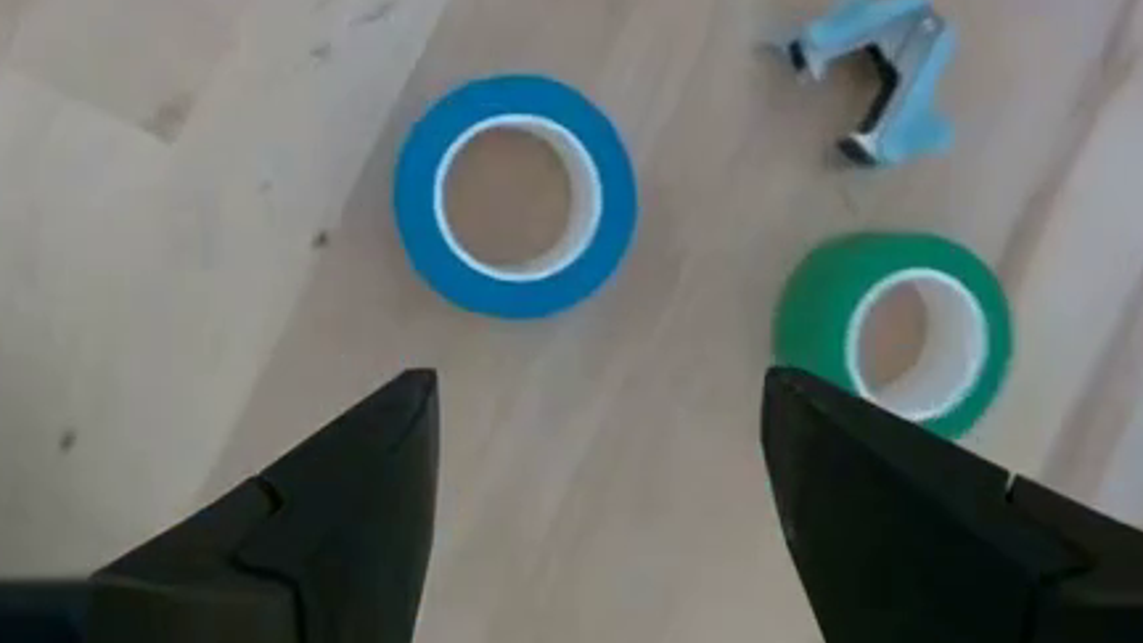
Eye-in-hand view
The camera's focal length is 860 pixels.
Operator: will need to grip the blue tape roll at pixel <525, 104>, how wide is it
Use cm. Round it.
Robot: 6 cm.
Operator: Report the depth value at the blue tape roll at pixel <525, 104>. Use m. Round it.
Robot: 0.21 m.
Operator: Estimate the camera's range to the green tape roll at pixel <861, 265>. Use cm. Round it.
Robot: 24 cm.
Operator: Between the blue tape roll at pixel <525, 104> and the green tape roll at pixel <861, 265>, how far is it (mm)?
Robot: 104 mm.
